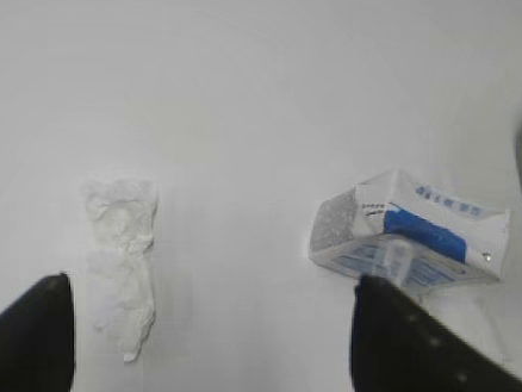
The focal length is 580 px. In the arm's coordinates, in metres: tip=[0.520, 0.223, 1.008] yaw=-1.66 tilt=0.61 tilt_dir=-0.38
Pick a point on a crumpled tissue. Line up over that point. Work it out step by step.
Crumpled tissue: pixel (123, 267)
Going straight down, the gripper lands at: (129, 306)
Offset right in the picture ≈ -0.004 m
Offset up in the picture ≈ 0.022 m
Picture right, in the arm's axes = (cos(yaw), sin(yaw)) = (cos(-1.66), sin(-1.66)) = (-0.089, -0.996)
Picture up, in the arm's axes = (-sin(yaw), cos(yaw)) = (0.996, -0.089)
Move = offset right * picture right + offset up * picture up = -0.004 * (-0.089, -0.996) + 0.022 * (0.996, -0.089) = (0.022, 0.002) m
New position = tip + move = (0.520, 0.223) + (0.022, 0.002) = (0.542, 0.225) m
Distance to move = sqrt(0.022^2 + 0.002^2) = 0.022 m
Lined up before the move (within 0.02 m)? 0.022 >= 0.02, so no
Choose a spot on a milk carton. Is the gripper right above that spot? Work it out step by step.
Milk carton: pixel (409, 237)
Going straight down, the gripper lands at: (129, 306)
Offset right in the picture ≈ 0.121 m
Offset up in the picture ≈ 0.034 m
Picture right, in the arm's axes = (cos(yaw), sin(yaw)) = (cos(-1.66), sin(-1.66)) = (-0.089, -0.996)
Picture up, in the arm's axes = (-sin(yaw), cos(yaw)) = (0.996, -0.089)
Move = offset right * picture right + offset up * picture up = 0.121 * (-0.089, -0.996) + 0.034 * (0.996, -0.089) = (0.023, -0.124) m
New position = tip + move = (0.520, 0.223) + (0.023, -0.124) = (0.543, 0.099) m
Distance to move = sqrt(0.023^2 + (-0.124)^2) = 0.126 m
Lined up (within 0.02 m)? 0.126 >= 0.02, so no
